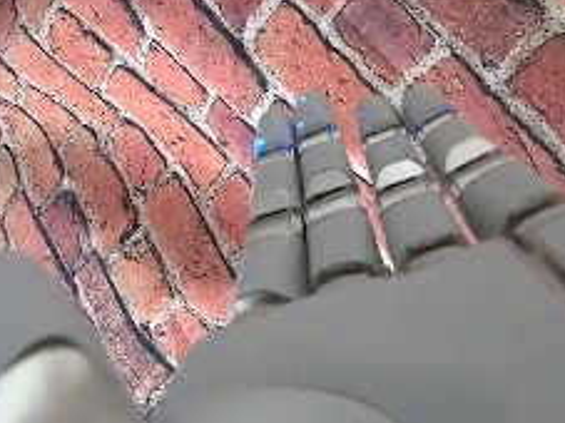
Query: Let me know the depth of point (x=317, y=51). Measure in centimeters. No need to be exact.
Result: 52 centimetres
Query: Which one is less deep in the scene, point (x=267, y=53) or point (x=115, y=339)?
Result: Point (x=267, y=53)
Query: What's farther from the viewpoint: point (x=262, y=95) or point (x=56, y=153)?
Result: Point (x=56, y=153)
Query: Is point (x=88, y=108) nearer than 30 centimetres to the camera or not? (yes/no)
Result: No
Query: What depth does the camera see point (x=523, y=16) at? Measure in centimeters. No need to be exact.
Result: 45 centimetres
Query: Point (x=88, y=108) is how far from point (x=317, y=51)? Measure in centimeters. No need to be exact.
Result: 36 centimetres
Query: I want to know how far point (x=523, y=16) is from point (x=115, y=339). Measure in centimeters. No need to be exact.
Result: 55 centimetres
